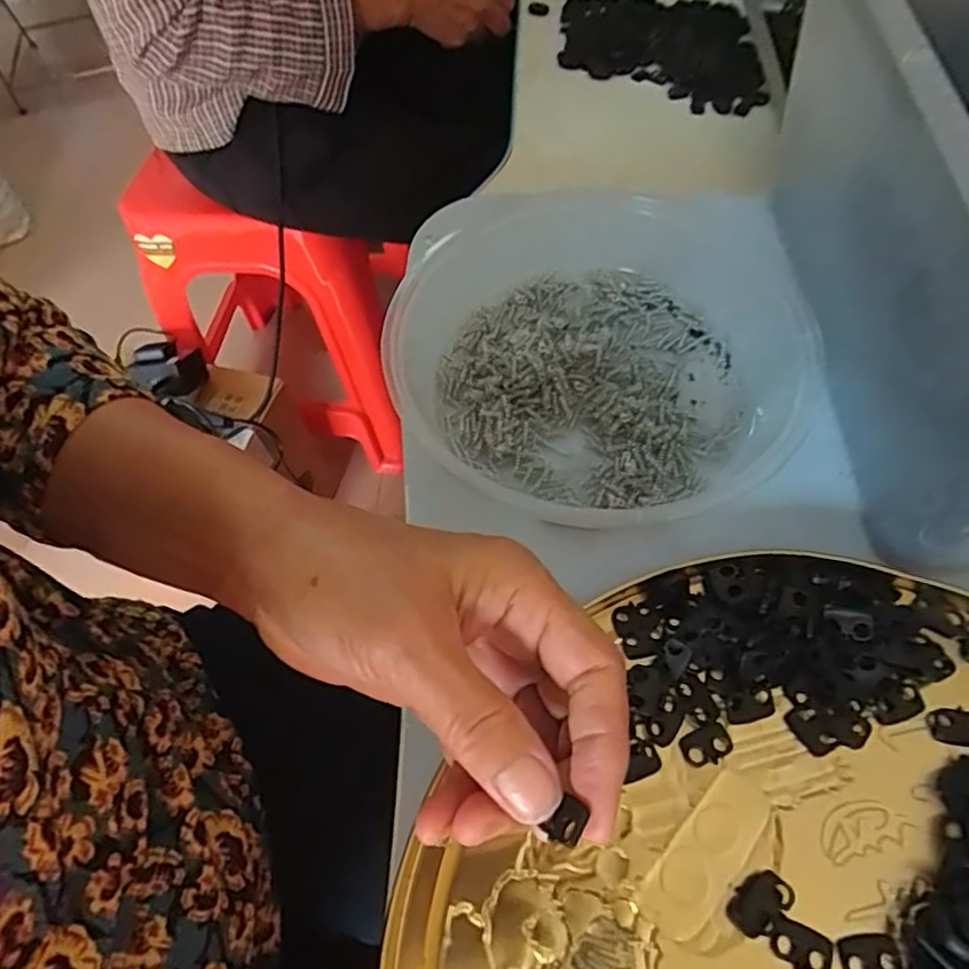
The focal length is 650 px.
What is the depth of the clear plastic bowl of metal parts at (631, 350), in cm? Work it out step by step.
Edge pixels: (381, 359), (820, 359)
Real size: about 22.6 cm
Size in pixels = 820 - 381 = 439 px
Distance from the camera = focal length * real size / size in pixels = 650 * 22.6 / 439 = 33.5 cm
